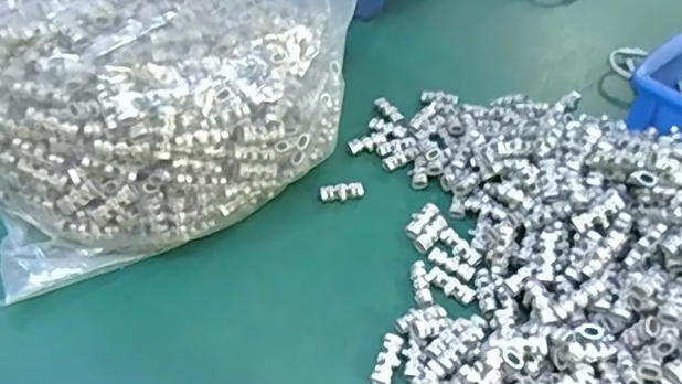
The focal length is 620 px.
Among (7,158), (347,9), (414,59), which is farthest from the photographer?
(414,59)

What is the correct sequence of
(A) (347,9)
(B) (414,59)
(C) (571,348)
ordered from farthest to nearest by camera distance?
(B) (414,59)
(A) (347,9)
(C) (571,348)

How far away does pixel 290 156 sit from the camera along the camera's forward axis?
0.406 metres

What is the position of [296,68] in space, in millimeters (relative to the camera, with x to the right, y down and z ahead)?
(-28, -76, 385)

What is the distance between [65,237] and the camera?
0.375 meters

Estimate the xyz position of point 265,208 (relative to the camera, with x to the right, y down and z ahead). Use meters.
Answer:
(-0.051, 0.011, 0.422)

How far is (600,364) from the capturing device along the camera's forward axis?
0.326m

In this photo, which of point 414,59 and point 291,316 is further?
point 414,59

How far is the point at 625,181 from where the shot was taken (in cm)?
38.7

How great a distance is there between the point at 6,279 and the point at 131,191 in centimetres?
8.5

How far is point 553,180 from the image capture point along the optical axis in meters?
0.397

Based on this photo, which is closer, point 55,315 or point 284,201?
point 55,315

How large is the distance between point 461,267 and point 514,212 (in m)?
0.050

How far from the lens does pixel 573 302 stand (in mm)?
346

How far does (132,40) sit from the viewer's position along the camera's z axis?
358 millimetres

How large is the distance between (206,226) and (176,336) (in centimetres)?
7.1

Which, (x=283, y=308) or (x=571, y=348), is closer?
(x=571, y=348)

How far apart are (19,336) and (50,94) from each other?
134 millimetres

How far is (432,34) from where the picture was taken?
1.970 ft

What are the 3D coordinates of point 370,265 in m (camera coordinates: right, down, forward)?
(0.018, 0.046, 0.393)

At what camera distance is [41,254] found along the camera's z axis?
1.214 feet

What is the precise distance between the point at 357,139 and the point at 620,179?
0.184 metres

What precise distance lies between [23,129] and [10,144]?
0.016m
